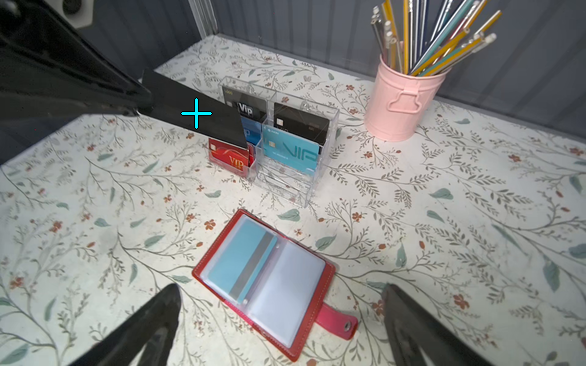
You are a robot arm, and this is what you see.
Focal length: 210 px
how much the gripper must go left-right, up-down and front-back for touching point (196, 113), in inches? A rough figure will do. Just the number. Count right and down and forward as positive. -3, -2, +4
